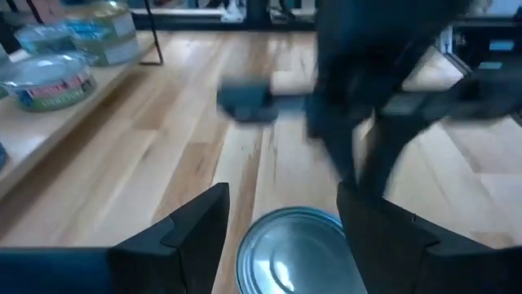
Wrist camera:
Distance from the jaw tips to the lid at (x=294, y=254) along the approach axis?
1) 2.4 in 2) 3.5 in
1)
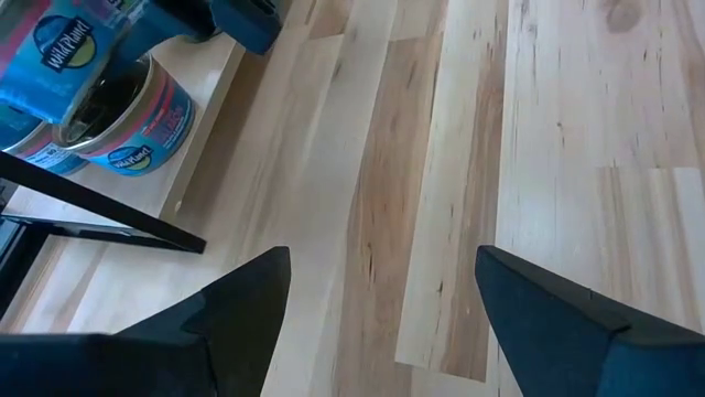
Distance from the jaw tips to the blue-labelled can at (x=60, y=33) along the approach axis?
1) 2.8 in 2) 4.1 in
2)
